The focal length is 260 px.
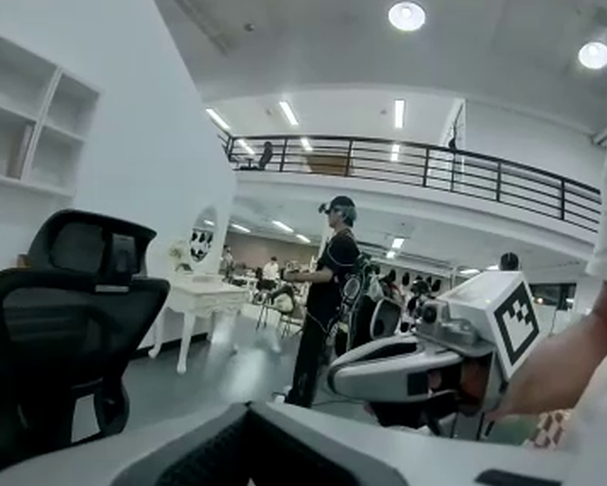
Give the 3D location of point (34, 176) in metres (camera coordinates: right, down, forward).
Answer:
(-1.422, -0.421, 0.919)

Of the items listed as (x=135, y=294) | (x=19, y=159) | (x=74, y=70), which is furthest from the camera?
(x=74, y=70)

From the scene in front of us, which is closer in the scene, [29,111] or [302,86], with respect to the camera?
[29,111]

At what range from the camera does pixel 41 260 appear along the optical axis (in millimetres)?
377

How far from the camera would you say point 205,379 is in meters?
1.954

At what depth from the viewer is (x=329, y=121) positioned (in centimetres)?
752.7

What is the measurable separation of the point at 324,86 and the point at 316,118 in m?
1.810

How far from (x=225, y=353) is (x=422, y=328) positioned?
2.867 meters

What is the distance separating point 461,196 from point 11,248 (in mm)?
5328

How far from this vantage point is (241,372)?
7.647 feet

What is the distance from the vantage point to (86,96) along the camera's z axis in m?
1.060

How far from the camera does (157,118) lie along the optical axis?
1.698 meters

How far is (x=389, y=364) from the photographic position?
0.679 feet

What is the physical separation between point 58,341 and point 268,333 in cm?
376.4

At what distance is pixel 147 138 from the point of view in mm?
1625

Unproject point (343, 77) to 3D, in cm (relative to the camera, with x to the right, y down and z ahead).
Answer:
(101.4, -367.3, 542.1)

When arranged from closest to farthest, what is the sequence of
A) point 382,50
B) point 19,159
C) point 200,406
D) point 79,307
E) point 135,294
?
1. point 79,307
2. point 135,294
3. point 19,159
4. point 200,406
5. point 382,50

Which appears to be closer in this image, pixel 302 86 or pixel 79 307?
pixel 79 307

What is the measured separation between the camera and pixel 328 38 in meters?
4.682

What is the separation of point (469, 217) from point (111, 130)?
15.870 feet

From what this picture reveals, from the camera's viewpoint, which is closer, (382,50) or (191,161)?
(191,161)

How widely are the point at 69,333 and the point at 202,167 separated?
2.259 meters

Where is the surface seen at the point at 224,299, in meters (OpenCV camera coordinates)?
(-0.779, 0.562, 2.431)
